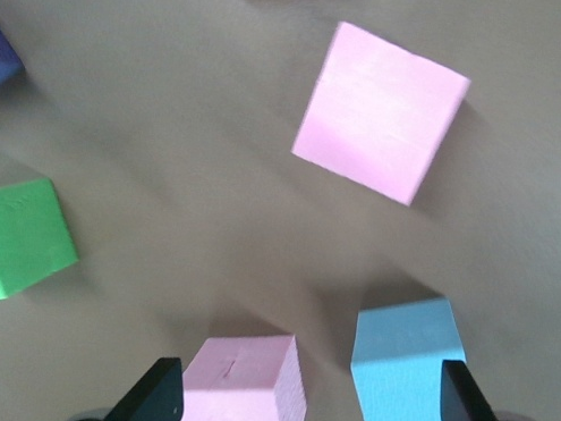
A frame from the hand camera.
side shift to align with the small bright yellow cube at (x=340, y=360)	not found
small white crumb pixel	not in the image
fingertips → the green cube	21.1 cm
